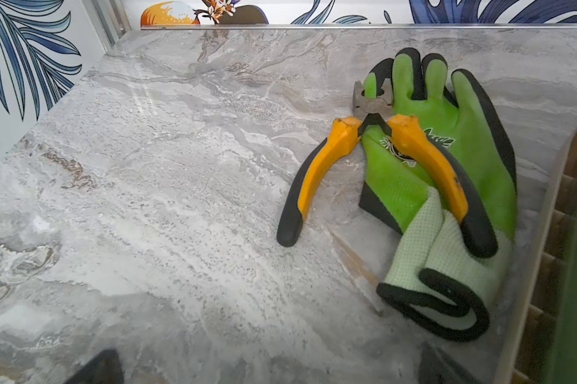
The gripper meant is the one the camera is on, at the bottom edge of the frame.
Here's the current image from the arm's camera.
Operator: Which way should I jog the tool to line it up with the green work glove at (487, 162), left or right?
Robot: Right.
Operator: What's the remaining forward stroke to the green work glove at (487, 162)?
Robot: ~12.2 centimeters.
